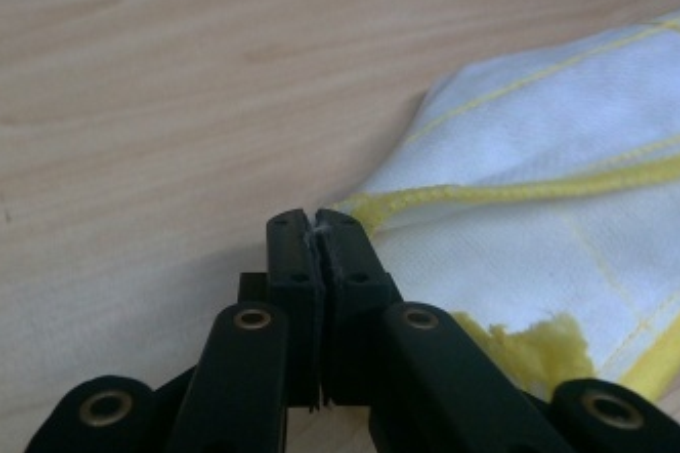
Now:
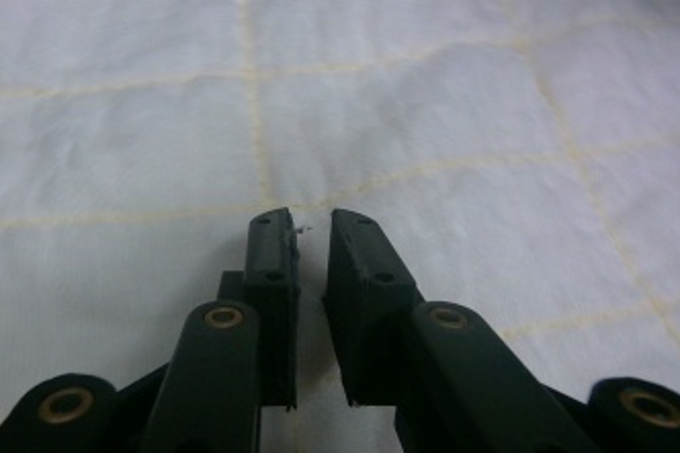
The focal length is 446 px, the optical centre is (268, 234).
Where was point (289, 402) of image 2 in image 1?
on the gripper
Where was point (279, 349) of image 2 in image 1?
on the gripper
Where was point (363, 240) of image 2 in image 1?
on the gripper
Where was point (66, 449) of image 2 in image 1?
on the gripper
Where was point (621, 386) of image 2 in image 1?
on the gripper
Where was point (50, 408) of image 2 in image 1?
on the gripper
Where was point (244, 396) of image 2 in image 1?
on the gripper
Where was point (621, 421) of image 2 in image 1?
on the gripper
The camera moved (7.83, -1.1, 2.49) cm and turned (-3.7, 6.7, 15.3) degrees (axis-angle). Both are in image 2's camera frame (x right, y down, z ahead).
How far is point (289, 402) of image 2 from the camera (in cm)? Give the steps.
Match in image 1: it moves with the camera, so can't triangulate
Depth ≈ 8.0 cm
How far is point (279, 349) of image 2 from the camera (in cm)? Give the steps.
Match in image 1: it moves with the camera, so can't triangulate
Depth ≈ 7.6 cm
